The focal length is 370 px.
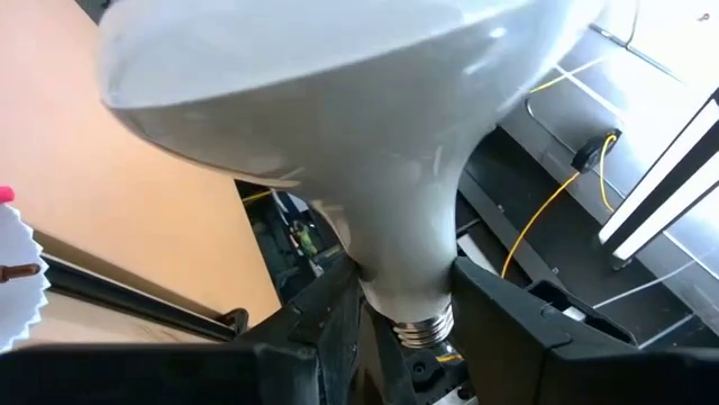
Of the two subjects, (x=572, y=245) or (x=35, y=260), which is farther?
(x=572, y=245)

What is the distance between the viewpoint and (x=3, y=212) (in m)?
0.21

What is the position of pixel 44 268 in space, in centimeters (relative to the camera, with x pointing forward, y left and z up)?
(20.9, 18.5, -3.6)

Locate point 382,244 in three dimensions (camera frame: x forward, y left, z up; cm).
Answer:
(8.8, -0.5, -0.9)

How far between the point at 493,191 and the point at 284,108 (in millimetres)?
4093

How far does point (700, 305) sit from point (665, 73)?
1961 millimetres

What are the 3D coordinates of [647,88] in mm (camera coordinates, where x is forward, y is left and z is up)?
(2672, -2117, 878)

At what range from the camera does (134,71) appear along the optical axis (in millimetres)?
66

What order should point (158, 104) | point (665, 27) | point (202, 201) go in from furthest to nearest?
point (665, 27) > point (202, 201) > point (158, 104)

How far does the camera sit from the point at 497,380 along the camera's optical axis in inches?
2.87

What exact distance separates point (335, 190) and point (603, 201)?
13.580 ft

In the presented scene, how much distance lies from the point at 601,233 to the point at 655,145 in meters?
0.96

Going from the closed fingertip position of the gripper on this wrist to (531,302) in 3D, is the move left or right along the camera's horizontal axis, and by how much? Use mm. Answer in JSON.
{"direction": "right", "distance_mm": 24}

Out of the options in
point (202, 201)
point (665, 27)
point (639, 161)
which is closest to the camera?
point (202, 201)

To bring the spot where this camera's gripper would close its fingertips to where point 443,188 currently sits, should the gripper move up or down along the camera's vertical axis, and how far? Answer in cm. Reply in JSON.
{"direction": "up", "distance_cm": 2.3}

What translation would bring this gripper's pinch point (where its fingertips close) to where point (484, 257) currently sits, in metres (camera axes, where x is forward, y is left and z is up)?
(3.447, -1.184, -0.475)

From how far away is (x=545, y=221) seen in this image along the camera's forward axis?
143.73 inches

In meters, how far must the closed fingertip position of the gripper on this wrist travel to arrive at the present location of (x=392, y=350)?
0.03

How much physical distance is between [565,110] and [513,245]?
1375mm

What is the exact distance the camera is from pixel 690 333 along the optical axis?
9.866 feet

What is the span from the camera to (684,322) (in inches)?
120.25

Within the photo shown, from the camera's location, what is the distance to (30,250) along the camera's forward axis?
0.21 metres

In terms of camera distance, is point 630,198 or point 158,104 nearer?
point 158,104

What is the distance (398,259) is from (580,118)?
12.749 ft

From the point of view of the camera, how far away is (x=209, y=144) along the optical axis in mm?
68

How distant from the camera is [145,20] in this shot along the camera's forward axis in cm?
6.8

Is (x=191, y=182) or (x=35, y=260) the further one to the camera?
(x=191, y=182)
